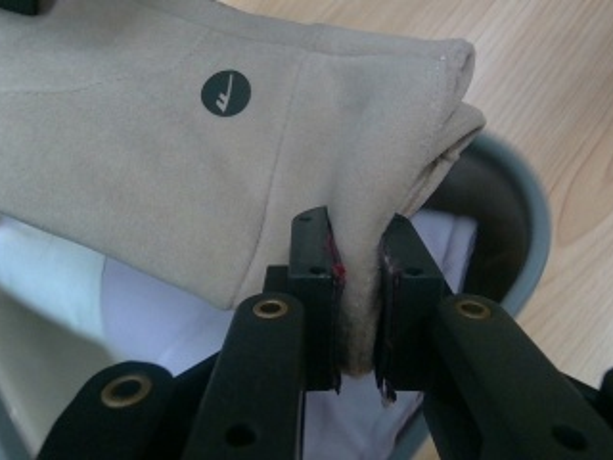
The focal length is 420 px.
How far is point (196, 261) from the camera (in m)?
0.107
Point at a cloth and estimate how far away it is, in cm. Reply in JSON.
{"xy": [152, 123], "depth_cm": 12.2}
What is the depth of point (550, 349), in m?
0.178
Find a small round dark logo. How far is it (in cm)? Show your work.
Position in the image: (228, 91)
Edge pixels: (202, 93), (249, 93)
Size in pixels = 249 - 202 = 47 px
True size ≈ 1.5 cm
Depth = focal length * true size / size in pixels = 420 * 1.5 / 47 = 13.4 cm
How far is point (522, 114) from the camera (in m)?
0.221
